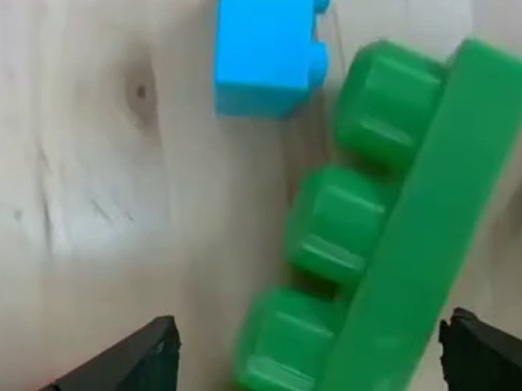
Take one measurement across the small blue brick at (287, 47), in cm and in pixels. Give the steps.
Actual size ≈ 2.2 cm
Edge pixels: (216, 46), (327, 49)
Size in pixels = √((327 - 216)² + (49 - 46)²) = 111 px
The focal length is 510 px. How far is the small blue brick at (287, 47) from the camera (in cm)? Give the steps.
Depth = focal length × actual size / size in pixels = 510 × 2.2 / 111 = 10.1 cm
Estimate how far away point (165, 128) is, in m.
0.132
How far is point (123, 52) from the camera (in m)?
0.129
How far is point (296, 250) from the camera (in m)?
0.113
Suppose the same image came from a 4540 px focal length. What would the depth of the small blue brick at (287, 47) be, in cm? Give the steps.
Depth = focal length × actual size / size in pixels = 4540 × 2.2 / 111 = 90.0 cm
